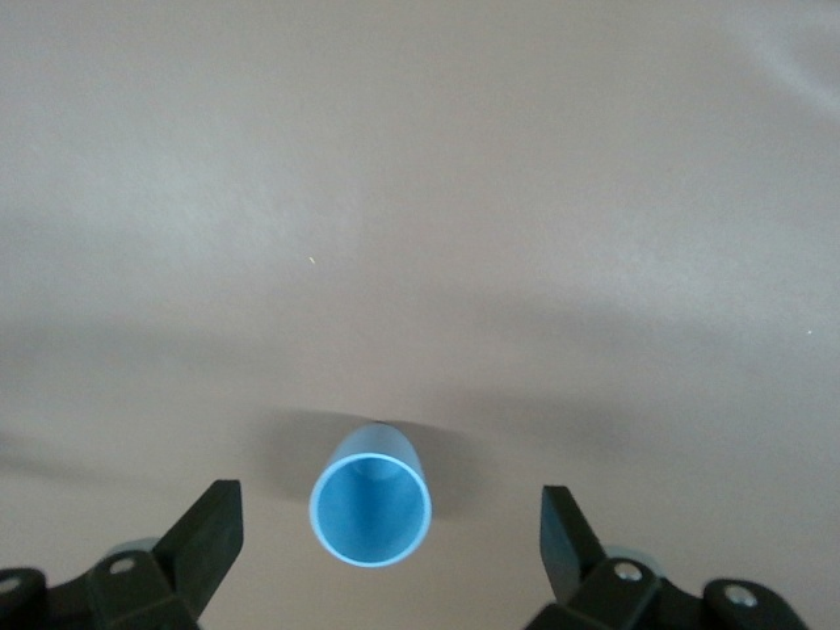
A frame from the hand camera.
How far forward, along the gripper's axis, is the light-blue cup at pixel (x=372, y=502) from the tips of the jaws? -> roughly 0.235 metres
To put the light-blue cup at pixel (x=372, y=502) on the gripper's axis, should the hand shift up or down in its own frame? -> down
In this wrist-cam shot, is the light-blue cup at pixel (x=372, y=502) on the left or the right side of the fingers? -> left
